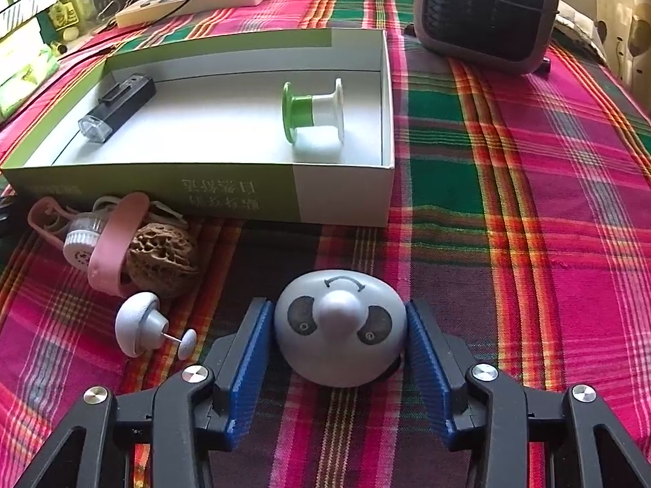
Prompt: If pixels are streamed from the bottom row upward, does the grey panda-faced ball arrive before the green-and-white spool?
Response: Yes

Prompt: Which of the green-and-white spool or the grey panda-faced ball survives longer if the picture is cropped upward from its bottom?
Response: The green-and-white spool

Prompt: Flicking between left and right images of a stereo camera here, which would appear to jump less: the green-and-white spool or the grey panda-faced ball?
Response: The green-and-white spool

